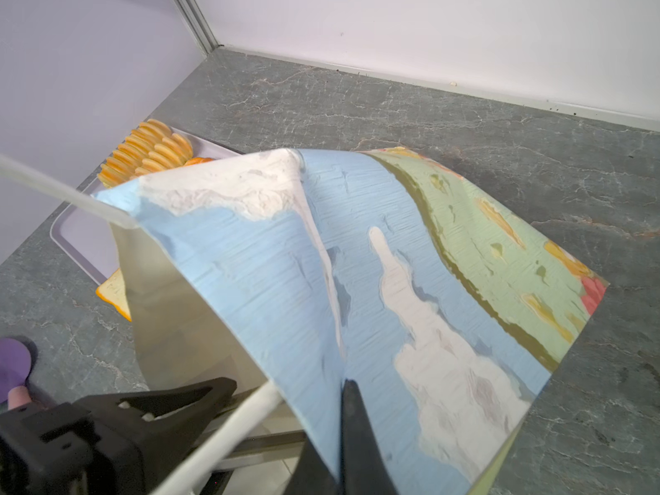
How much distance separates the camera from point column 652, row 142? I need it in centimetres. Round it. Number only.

33

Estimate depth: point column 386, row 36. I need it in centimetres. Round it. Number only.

46

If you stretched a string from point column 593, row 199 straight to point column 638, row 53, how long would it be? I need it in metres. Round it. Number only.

0.17

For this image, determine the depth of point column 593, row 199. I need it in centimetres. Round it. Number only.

32

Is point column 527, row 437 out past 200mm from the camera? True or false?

True.

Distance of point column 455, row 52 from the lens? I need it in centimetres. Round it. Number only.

42

